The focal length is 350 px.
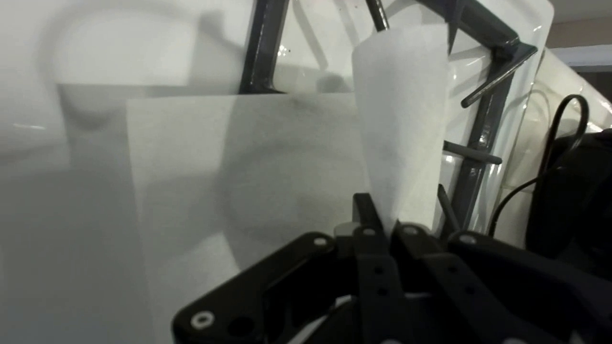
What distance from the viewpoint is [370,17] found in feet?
0.753

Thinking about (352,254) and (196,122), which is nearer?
(352,254)

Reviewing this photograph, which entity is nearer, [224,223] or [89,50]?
[89,50]

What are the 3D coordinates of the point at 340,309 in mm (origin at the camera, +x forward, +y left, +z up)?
(92, -9, -36)

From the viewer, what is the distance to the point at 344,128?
211 millimetres

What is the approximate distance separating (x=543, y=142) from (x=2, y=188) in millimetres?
483

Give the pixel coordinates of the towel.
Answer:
(286, 162)

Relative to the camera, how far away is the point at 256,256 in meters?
0.202

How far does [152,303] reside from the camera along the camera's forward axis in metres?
0.187

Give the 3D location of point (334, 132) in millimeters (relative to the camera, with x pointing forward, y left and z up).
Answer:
(209, -16, 25)

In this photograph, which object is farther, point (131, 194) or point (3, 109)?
point (131, 194)

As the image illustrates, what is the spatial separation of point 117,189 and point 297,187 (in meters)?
0.094

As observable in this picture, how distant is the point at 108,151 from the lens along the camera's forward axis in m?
0.168

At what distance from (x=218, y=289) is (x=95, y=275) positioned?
0.365 ft

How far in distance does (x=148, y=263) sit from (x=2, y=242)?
0.060m

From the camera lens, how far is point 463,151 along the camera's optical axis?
0.313 m

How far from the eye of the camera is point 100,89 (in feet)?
0.531

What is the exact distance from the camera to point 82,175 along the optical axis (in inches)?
6.48
